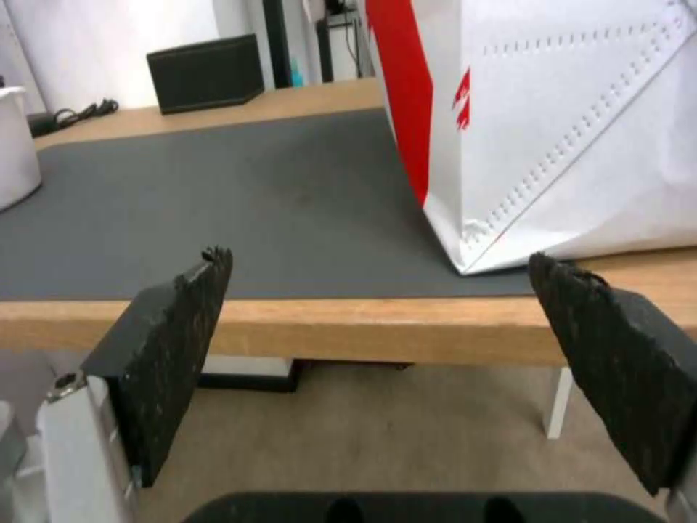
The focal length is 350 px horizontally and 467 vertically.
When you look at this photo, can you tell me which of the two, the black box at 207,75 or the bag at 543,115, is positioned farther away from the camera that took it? black box
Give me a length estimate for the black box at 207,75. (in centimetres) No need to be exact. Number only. 23
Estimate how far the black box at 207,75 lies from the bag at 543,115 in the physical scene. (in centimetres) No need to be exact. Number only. 71
